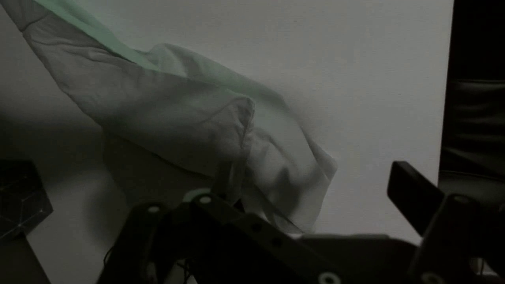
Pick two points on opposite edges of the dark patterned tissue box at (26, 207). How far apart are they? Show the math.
Actual size ≈ 13.4 cm
Edges: (26, 161), (26, 233)
Size in the image = 233 - 161 = 72 px
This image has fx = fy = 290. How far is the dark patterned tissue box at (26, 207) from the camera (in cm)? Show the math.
Depth = focal length · actual size / size in the image = 290 · 13.4 / 72 = 54.0 cm
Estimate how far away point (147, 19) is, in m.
0.383
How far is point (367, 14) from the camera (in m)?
0.320
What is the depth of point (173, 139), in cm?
35.4
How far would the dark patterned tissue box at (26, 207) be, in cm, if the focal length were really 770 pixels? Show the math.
Depth = focal length · actual size / size in the image = 770 · 13.4 / 72 = 143.3 cm
